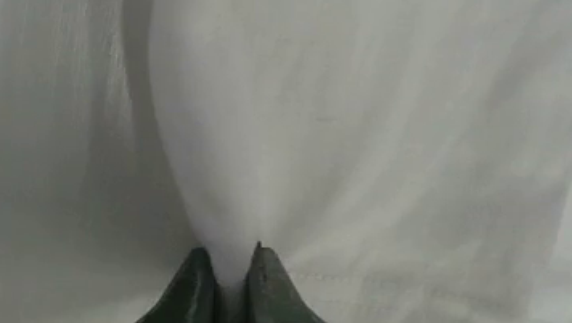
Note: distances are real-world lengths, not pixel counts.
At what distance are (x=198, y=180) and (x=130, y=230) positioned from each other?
0.056 ft

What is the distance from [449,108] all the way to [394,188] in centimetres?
2.2

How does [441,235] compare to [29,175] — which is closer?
[29,175]

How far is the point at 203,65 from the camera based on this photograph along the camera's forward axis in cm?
13.4

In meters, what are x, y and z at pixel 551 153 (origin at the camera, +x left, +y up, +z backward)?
(-0.066, 0.002, -0.179)

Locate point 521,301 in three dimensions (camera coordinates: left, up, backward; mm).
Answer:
(-63, -38, -190)

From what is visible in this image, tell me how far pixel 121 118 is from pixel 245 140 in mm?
26

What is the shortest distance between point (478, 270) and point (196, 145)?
84 millimetres

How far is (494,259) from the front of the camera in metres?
0.180

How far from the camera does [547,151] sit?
17.8 centimetres

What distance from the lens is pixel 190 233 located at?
14.5 centimetres

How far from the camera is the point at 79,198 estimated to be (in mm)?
133

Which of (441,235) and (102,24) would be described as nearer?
(102,24)

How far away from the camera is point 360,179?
0.512 ft

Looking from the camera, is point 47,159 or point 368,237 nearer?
point 47,159

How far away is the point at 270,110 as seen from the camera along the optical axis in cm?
14.3

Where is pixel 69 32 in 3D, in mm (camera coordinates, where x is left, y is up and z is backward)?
(39, 23, -123)

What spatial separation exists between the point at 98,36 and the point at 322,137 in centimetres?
5.1

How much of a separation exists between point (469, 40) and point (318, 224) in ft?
0.174

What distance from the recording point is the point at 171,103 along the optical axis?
0.135 meters

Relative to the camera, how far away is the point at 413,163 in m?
0.162
